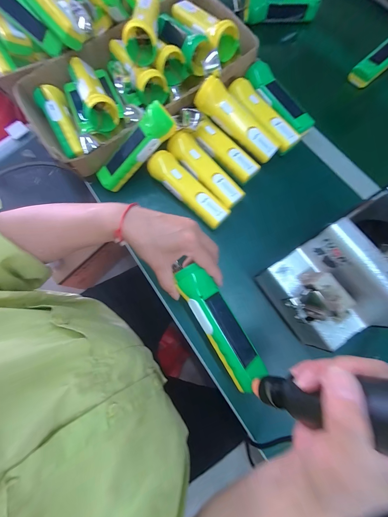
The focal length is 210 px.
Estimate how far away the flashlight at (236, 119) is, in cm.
36.8
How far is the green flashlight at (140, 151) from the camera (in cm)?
36.5
